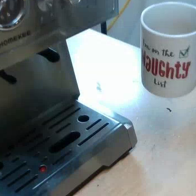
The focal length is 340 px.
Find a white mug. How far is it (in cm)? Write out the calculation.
Location: (173, 49)
Edges: (186, 3), (187, 93)
Size in the image = sqrt((187 - 186)**2 + (93 - 3)**2) = 90 px
Actual size ~ 11.2 cm
Distance = focal length * actual size / size in the image = 340 * 11.2 / 90 = 42.3 cm
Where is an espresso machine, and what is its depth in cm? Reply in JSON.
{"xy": [20, 91], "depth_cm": 48.3}
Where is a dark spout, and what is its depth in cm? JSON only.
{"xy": [48, 54], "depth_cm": 43.2}
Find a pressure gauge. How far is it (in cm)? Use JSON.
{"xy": [4, 7], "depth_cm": 30.5}
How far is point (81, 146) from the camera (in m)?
0.490
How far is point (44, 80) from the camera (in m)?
0.514
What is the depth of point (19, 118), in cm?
50.7
